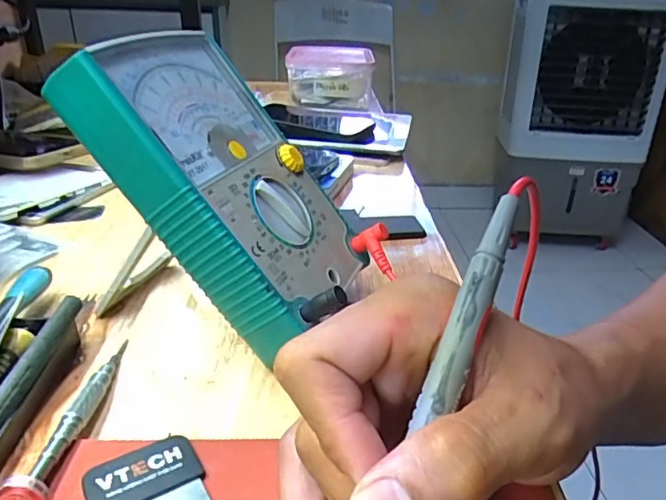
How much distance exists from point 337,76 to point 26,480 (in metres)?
0.704

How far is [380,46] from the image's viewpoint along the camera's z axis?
2109mm

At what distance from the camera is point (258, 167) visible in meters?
0.299

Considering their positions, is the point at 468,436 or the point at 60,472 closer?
the point at 468,436

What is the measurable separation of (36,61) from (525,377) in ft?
3.224

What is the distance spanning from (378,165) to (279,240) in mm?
338

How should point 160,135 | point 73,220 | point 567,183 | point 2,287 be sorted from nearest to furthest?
point 160,135 → point 2,287 → point 73,220 → point 567,183

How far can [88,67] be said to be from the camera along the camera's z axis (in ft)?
0.787

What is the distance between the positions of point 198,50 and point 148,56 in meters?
0.046

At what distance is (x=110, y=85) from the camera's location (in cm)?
24.5

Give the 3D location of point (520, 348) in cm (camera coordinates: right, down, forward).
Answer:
(5.9, 3.1, 16.9)

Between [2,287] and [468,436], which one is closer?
[468,436]

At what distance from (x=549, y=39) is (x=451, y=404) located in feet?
6.360

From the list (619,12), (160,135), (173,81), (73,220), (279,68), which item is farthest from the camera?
(279,68)

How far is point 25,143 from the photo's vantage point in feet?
2.095

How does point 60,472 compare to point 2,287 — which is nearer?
point 60,472

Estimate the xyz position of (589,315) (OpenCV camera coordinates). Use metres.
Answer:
(0.991, 0.252, 2.071)

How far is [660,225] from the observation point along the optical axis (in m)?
2.145

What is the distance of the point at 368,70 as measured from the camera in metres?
0.803

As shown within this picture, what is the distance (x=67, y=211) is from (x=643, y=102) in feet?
6.413

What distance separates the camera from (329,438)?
0.150 meters

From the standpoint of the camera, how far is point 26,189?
1.598 feet

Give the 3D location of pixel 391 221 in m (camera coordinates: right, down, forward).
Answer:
(0.046, -0.022, 0.435)
